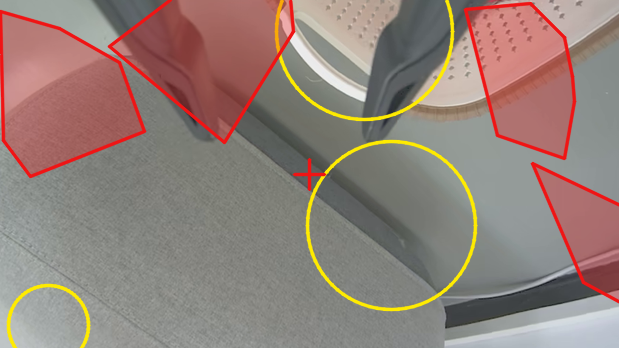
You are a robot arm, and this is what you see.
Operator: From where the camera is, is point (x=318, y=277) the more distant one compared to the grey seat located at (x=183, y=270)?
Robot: yes
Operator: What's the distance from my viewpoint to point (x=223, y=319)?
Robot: 11.9 in, roughly.
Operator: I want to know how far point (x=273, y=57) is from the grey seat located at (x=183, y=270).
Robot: Roughly 9.9 in in a straight line.
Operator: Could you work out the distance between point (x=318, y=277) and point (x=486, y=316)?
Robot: They're about 13.1 in apart.
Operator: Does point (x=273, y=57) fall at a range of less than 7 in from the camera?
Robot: no
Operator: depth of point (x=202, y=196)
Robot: It's about 12.7 in away.
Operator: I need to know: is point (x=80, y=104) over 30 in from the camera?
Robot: no
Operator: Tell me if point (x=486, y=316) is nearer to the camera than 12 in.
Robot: no
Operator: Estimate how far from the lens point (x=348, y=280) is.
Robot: Point (x=348, y=280) sits about 14.8 in away.
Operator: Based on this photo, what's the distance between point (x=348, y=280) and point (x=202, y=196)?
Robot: Best guess: 6.7 in.
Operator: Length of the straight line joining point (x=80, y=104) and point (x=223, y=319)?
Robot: They're about 8.7 in apart.
